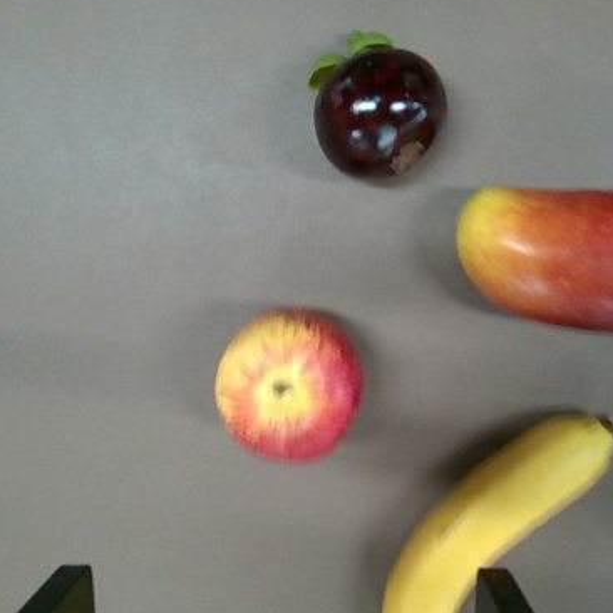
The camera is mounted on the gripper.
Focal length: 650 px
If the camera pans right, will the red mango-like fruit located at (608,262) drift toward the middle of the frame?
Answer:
yes
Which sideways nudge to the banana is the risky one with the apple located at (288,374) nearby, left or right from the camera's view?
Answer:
left
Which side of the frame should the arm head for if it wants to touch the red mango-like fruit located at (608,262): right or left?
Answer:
right
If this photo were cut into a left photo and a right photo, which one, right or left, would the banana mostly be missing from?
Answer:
left
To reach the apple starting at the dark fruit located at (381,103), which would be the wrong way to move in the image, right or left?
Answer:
right
